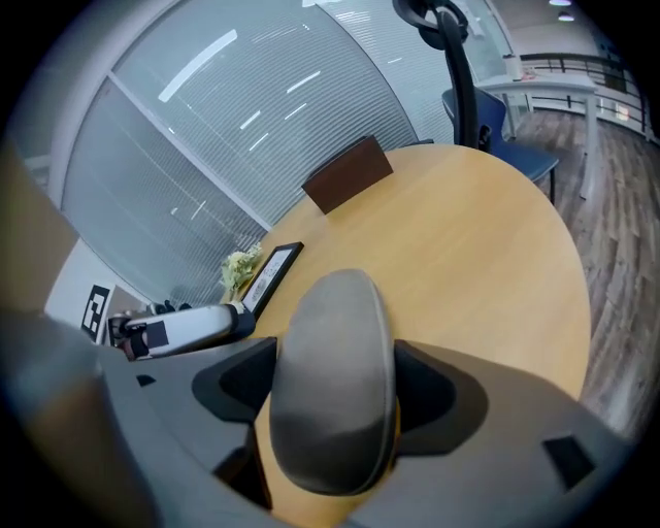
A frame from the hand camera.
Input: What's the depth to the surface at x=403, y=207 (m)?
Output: 0.213 metres.
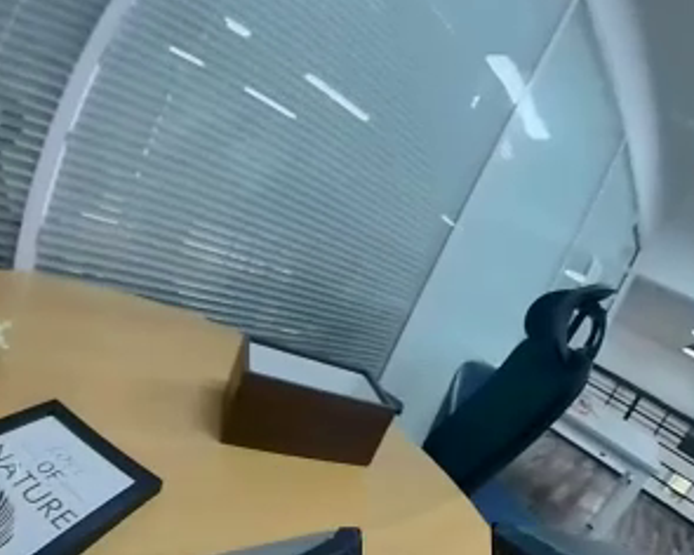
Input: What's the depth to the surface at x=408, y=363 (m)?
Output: 1.323 metres.
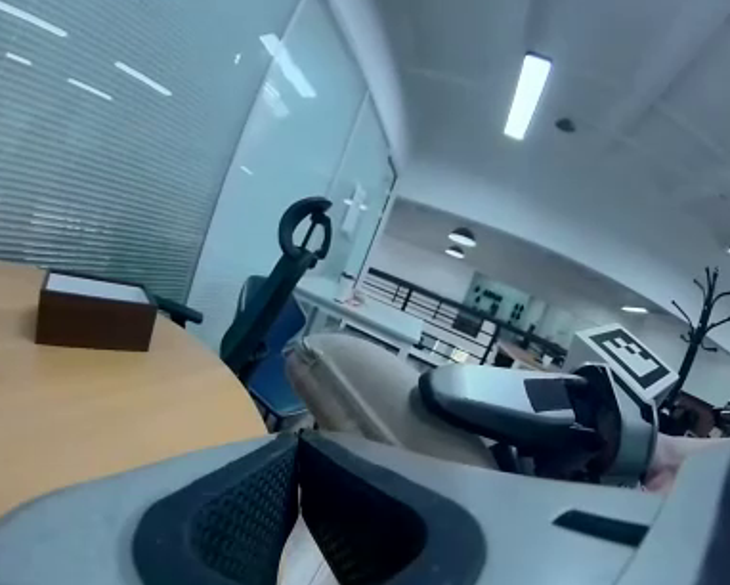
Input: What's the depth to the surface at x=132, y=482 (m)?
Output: 0.054 metres.
